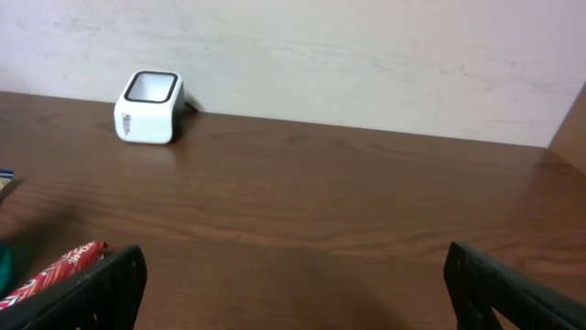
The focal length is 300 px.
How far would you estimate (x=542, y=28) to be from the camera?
0.51m

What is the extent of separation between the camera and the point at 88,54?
55.4cm

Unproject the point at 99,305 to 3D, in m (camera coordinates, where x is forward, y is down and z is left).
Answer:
(0.072, 0.034, 0.046)

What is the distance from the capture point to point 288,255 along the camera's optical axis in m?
0.31

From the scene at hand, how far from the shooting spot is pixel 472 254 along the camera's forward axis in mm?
83

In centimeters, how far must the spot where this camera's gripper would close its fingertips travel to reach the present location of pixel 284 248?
22.8

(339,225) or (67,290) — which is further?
(339,225)

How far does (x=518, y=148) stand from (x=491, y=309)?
0.67 m

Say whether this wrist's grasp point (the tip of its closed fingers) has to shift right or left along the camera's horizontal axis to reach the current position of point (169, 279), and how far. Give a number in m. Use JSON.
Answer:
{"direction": "left", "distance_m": 0.110}

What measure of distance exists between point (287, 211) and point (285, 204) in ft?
0.04

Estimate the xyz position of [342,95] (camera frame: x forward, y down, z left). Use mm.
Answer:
(578, -132, -102)

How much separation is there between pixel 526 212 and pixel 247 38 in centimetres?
51.7

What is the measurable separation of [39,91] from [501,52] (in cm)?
88.9

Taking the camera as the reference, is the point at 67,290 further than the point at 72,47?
No

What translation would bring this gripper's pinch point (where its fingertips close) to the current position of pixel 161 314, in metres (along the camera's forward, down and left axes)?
(0.147, 0.089, 0.105)

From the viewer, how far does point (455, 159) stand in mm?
534

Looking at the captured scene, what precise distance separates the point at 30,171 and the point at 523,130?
84.9 centimetres

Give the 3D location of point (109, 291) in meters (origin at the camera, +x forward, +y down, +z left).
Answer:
(0.075, 0.033, 0.046)

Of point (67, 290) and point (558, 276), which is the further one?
point (558, 276)

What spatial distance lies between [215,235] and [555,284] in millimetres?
362

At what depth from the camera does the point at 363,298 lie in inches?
10.71

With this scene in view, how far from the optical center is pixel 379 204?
397 mm

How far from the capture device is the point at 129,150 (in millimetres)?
454

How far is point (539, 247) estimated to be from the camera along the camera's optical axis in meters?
0.35

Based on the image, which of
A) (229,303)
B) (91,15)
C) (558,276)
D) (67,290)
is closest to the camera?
(67,290)

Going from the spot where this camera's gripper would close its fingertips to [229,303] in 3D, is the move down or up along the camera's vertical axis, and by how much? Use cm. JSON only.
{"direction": "down", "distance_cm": 8.6}

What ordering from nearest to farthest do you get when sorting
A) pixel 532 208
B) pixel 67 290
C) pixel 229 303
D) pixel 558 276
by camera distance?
pixel 67 290
pixel 229 303
pixel 558 276
pixel 532 208
